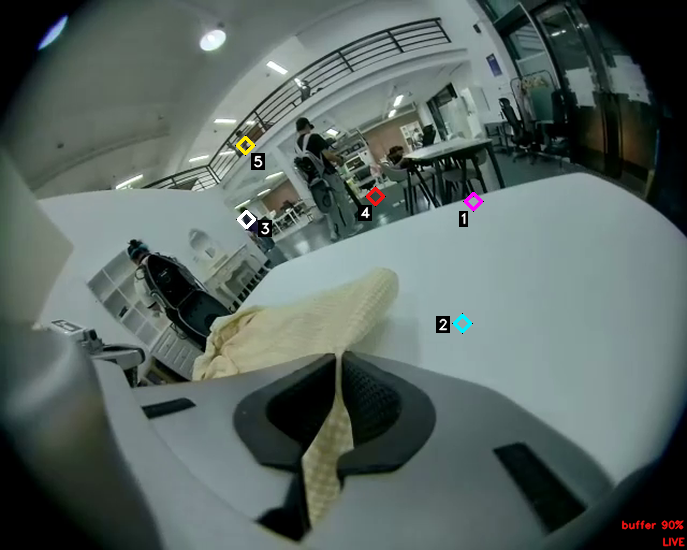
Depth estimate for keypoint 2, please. Roughly 0.14 metres from the viewpoint.
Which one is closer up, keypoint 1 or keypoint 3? Going with keypoint 1.
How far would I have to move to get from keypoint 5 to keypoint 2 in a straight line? About 6.33 metres.
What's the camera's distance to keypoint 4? Roughly 3.86 metres from the viewpoint.
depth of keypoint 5 Roughly 3.92 metres.
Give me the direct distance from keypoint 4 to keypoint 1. roughly 4.00 metres
